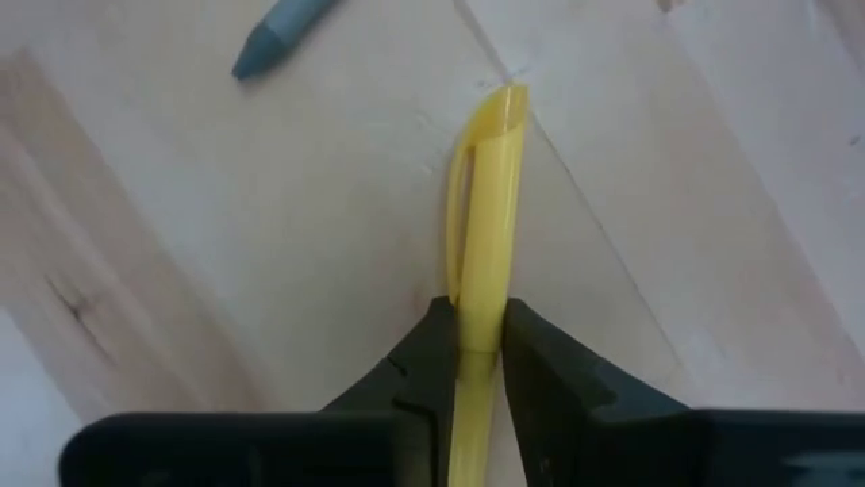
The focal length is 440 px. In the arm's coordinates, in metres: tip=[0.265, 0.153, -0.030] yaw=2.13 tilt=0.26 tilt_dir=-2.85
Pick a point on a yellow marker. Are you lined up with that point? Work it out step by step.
Yellow marker: at (479, 277)
Going straight down, the gripper lands at: (477, 321)
Gap right in the image ≈ -0.003 m
Gap up in the image ≈ 0.015 m
Image right, in the arm's axes = (cos(yaw), sin(yaw)) = (cos(2.13), sin(2.13)) = (-0.531, 0.848)
Image up, in the arm's axes = (-sin(yaw), cos(yaw)) = (-0.848, -0.531)
Move = gap right × image right + gap up × image up = -0.003 × (-0.531, 0.848) + 0.015 × (-0.848, -0.531) = (-0.011, -0.011) m
Goal = tip + move = (0.265, 0.153) + (-0.011, -0.011) = (0.254, 0.142) m
Length of the move = √((-0.011)² + (-0.011)²) = 0.016 m
Lined up (within 0.02 m)? 0.016 < 0.02, so yes
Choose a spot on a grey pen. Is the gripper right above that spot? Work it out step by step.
Grey pen: at (275, 38)
Going straight down, the gripper lands at: (477, 321)
Gap right in the image ≈ -0.043 m
Gap up in the image ≈ 0.061 m
Image right, in the arm's axes = (cos(yaw), sin(yaw)) = (cos(2.13), sin(2.13)) = (-0.531, 0.848)
Image up, in the arm's axes = (-sin(yaw), cos(yaw)) = (-0.848, -0.531)
Move = gap right × image right + gap up × image up = -0.043 × (-0.531, 0.848) + 0.061 × (-0.848, -0.531) = (-0.029, -0.069) m
Goal = tip + move = (0.265, 0.153) + (-0.029, -0.069) = (0.236, 0.084) m
Length of the move = √((-0.029)² + (-0.069)²) = 0.075 m
Lined up (within 0.02 m)? 0.075 ≥ 0.02, so no
